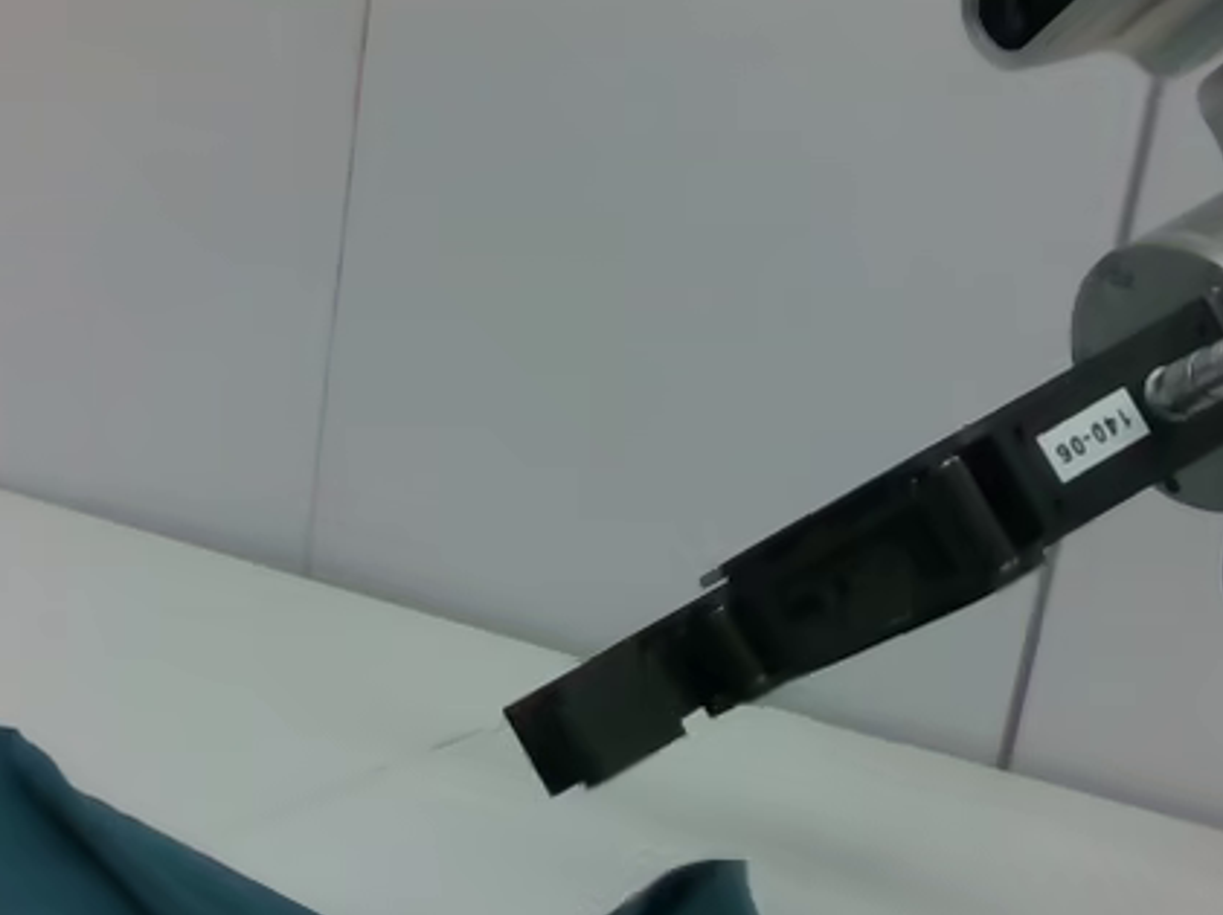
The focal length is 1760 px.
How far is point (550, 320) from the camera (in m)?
0.879
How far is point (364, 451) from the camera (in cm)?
94.5
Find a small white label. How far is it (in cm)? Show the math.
Position in the image: (1093, 437)
Endpoints: (1049, 462), (1137, 411)
Size in the image = √((1137 − 1049)² + (462 − 411)²) = 102 px
Actual size ≈ 2.4 cm
Distance = focal length × actual size ÷ size in the image = 1760 × 2.4 ÷ 102 = 41.4 cm
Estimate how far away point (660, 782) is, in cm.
70.9
